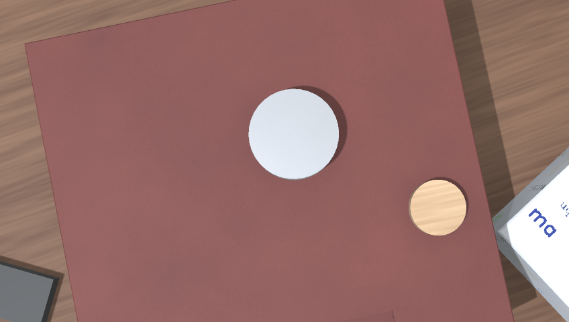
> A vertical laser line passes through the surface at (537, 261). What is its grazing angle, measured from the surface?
90 degrees
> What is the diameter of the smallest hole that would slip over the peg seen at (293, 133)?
3.7 centimeters
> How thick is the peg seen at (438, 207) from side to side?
2.3 centimeters
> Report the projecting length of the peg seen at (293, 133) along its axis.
1.3 centimeters
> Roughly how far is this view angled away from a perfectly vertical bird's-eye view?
3 degrees
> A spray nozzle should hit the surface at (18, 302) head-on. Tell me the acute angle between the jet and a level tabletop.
90 degrees
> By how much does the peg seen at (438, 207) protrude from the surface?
0.6 centimeters
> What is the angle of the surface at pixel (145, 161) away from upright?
90 degrees
